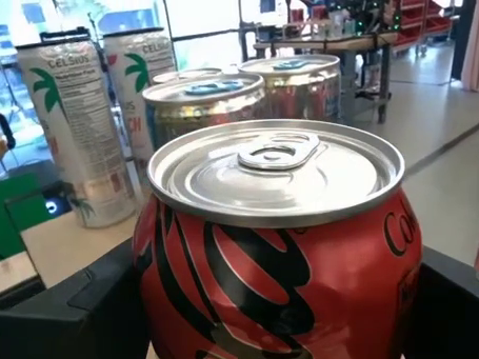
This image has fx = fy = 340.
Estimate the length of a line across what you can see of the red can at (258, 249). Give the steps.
Real size: about 6.3 cm
Endpoints: (134, 249), (421, 249)
Apparent size = 421 - 134 = 287 px
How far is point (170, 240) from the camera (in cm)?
6.9
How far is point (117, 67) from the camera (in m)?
0.282
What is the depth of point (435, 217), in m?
1.915
